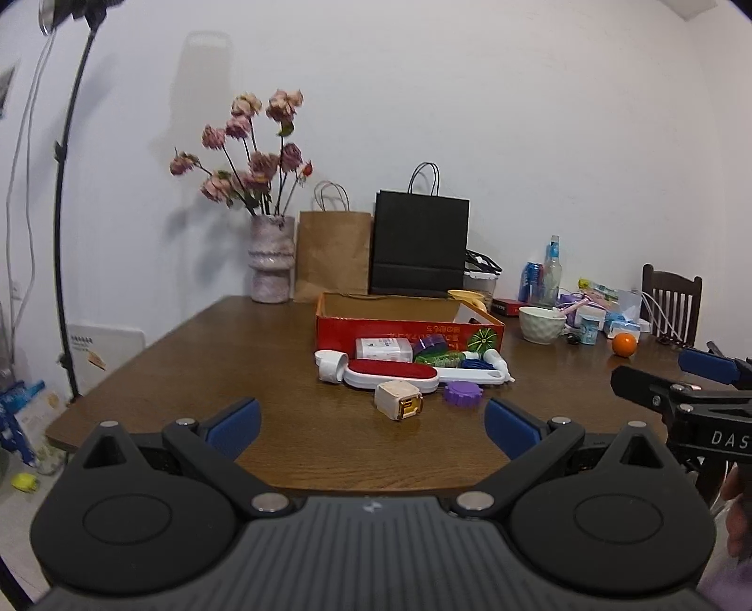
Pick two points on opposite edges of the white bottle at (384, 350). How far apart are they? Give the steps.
True size ≈ 8.3 cm
Endpoints: (356, 350), (411, 350)
Size in the image = 411 - 356 = 55 px
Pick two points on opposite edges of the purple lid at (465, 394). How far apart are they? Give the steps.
True size ≈ 5.4 cm
Endpoints: (443, 391), (482, 397)
Size in the image = √((482 - 443)² + (397 - 391)²) = 39 px
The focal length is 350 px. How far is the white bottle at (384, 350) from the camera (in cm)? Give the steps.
Depth = focal length × true size / size in the image = 350 × 8.3 / 55 = 52.8 cm
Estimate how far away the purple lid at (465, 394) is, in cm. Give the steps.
Depth = focal length × true size / size in the image = 350 × 5.4 / 39 = 48.5 cm
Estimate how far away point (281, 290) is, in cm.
94.7
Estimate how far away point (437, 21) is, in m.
0.855
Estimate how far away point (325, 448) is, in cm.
33.6
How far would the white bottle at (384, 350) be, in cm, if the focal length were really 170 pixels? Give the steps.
Depth = focal length × true size / size in the image = 170 × 8.3 / 55 = 25.7 cm
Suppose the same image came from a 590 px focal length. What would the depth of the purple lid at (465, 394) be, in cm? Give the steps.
Depth = focal length × true size / size in the image = 590 × 5.4 / 39 = 81.7 cm
